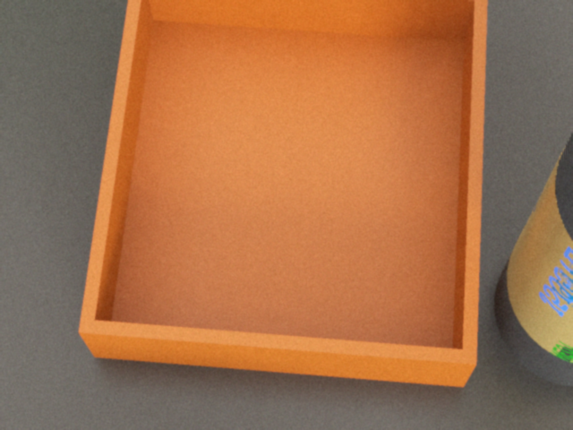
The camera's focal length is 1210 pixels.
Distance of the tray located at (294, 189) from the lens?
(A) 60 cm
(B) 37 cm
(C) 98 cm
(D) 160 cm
A

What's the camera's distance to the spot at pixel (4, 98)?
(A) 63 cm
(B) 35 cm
A

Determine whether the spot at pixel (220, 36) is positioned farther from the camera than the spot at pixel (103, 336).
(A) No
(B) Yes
B

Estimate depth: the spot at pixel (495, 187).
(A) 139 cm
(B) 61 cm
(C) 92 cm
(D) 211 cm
B

